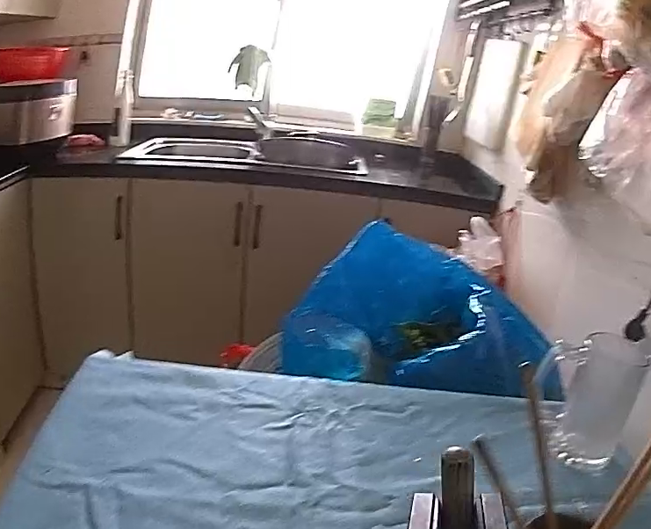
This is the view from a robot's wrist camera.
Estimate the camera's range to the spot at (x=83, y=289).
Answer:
1.62 metres
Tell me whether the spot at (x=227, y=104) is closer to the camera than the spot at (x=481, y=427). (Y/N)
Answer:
N
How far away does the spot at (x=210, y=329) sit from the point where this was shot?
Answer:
1.67 metres
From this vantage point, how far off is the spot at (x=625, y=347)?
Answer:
0.55 metres
